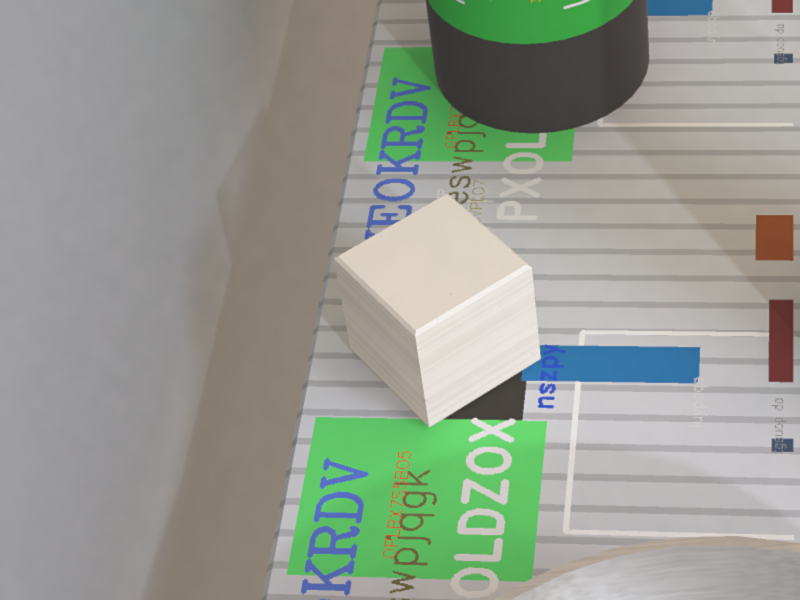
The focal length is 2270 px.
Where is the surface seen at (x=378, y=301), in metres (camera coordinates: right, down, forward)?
(-0.006, 0.000, 0.671)

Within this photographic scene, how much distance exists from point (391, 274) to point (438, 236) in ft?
0.067

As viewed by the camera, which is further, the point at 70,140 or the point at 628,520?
the point at 628,520

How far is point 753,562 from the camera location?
589 mm

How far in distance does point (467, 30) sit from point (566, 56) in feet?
0.112

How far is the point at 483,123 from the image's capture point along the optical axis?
78.2cm

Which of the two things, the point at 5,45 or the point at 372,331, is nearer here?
the point at 5,45

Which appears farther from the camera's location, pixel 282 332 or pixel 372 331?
pixel 282 332

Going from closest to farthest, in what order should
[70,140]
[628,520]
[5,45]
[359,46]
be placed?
[5,45]
[70,140]
[628,520]
[359,46]

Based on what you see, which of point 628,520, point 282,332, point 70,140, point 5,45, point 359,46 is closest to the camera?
point 5,45

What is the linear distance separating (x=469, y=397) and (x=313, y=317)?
265mm

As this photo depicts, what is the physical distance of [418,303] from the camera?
0.667 meters

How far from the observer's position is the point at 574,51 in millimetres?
752

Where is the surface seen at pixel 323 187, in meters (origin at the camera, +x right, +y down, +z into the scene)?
(-0.033, -0.048, 0.969)

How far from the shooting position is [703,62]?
79.2 centimetres

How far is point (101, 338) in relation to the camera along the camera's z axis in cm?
64.7

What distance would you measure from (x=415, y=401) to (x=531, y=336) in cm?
4.1

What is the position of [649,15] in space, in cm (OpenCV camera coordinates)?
(9.0, -10.2, 81.3)

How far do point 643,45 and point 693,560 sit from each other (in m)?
0.244

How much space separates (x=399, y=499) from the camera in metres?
0.672

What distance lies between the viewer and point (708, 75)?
2.583 ft

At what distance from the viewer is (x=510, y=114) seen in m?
0.772

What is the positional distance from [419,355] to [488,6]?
0.137 metres
